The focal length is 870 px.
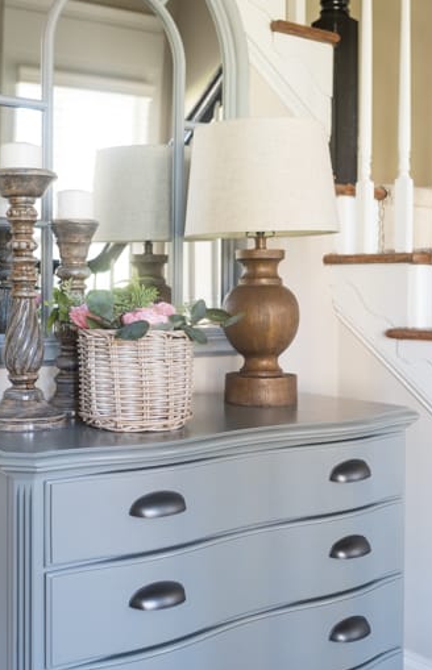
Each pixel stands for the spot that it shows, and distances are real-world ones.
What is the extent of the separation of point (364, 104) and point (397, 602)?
1.35 metres

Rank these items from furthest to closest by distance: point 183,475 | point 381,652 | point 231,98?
point 231,98 → point 381,652 → point 183,475

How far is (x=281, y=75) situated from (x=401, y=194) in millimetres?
441

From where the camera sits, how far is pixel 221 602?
1551mm

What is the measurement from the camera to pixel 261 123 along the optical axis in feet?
5.98

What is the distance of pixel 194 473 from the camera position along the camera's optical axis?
1.51 metres

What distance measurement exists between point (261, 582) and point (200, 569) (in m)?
0.16

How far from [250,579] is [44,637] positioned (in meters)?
0.42

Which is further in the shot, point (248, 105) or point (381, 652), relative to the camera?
point (248, 105)

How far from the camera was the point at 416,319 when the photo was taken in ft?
7.36

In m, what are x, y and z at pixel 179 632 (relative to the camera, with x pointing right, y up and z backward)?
(-0.06, -0.52, -1.48)

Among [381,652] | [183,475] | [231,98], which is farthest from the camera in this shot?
[231,98]

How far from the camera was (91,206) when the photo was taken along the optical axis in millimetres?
1885

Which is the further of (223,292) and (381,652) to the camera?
(223,292)

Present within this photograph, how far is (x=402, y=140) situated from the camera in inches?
92.0

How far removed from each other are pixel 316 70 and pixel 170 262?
2.38 feet

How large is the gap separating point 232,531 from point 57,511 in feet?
1.20

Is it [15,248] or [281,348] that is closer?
[15,248]

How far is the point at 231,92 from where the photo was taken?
223cm

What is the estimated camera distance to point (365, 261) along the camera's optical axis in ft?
7.61

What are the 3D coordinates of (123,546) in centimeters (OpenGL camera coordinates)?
(-15, -35, -142)

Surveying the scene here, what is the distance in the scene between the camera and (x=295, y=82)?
2365 millimetres

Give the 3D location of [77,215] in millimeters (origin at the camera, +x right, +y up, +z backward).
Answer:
(-280, 240, -1781)
